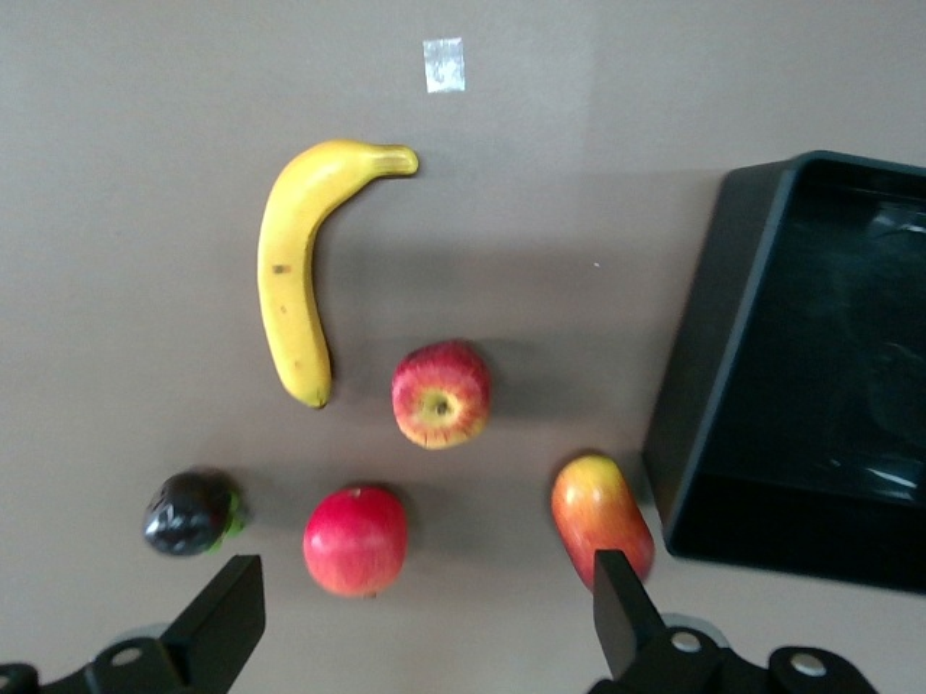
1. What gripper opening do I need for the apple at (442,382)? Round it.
Maybe 6 centimeters.
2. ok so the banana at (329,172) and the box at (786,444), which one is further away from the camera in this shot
That's the box.
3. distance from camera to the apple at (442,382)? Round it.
Maybe 36 centimeters.
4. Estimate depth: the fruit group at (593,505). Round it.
Approximately 39 centimeters.
